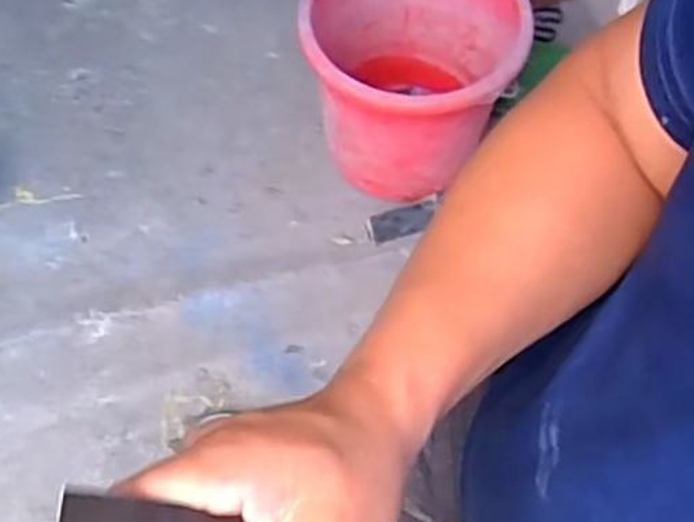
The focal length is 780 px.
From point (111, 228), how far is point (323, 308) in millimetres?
462

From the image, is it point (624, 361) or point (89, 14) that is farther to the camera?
point (89, 14)

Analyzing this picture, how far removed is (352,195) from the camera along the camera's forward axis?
1.612 m

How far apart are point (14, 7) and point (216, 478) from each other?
1981 millimetres

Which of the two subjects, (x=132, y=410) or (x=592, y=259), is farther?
(x=132, y=410)

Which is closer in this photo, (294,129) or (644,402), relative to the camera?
(644,402)

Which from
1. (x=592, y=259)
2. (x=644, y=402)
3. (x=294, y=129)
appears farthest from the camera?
(x=294, y=129)

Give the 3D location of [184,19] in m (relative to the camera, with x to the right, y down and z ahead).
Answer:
(-0.398, -0.582, 1.950)

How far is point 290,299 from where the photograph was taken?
1.447m

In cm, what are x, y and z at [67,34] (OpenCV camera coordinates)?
(-66.4, -53.2, 188.8)

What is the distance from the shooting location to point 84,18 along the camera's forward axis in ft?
6.329

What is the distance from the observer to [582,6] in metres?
1.869

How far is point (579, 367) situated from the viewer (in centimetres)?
35.9

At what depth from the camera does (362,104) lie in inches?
51.36

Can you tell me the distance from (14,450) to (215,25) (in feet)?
3.662

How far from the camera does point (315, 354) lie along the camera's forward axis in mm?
1408

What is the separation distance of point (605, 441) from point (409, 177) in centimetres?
122.3

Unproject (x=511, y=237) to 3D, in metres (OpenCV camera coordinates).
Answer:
(0.071, -0.009, 0.342)

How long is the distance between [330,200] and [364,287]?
0.777 ft

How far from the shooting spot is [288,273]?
57.56 inches

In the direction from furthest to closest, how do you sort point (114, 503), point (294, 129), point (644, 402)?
1. point (294, 129)
2. point (644, 402)
3. point (114, 503)

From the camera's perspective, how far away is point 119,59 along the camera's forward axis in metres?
1.831

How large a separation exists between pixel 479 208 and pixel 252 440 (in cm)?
15.2
